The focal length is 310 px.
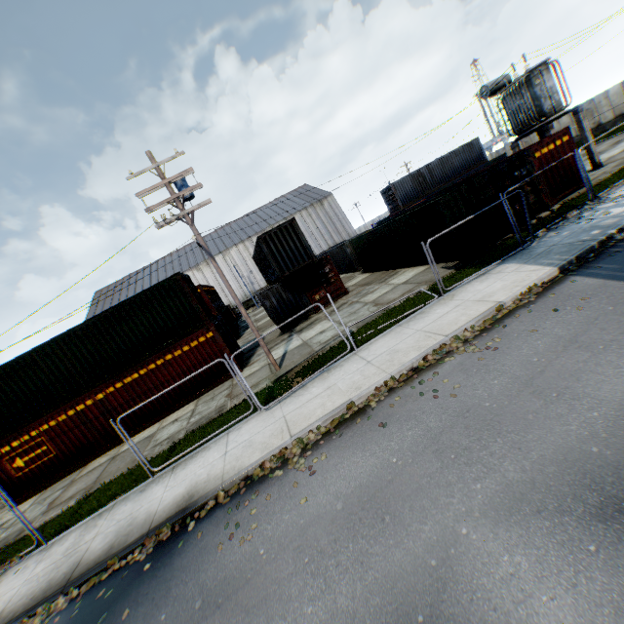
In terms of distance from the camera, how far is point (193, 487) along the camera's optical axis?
7797 mm

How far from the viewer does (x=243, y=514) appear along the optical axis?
6.23 meters

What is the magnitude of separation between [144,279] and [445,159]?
170 feet

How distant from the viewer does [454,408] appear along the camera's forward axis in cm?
593

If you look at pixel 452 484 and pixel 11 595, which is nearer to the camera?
pixel 452 484

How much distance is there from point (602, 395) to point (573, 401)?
1.15 feet

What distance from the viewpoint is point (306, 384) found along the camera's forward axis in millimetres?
10242

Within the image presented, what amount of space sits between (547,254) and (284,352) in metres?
11.3

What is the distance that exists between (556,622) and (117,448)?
17.3 m

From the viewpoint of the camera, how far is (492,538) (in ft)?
11.8

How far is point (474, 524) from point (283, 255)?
16.5 metres

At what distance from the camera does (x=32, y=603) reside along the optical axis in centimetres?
677

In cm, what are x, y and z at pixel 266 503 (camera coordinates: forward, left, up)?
(617, 90, -379)

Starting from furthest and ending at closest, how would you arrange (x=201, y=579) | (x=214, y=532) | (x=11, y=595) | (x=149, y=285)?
(x=149, y=285)
(x=11, y=595)
(x=214, y=532)
(x=201, y=579)

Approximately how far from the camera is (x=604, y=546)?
10.00ft

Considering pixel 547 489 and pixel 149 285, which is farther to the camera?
pixel 149 285

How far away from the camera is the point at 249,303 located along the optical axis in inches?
2121

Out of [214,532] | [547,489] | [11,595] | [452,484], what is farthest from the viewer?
[11,595]

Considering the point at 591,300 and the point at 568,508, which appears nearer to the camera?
the point at 568,508

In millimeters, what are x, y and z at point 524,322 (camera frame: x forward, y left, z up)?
(7426, -5047, -244)

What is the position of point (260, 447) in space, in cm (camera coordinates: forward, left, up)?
(796, 131, -345)

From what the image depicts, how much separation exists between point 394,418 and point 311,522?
8.38ft

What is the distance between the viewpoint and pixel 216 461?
8.46m
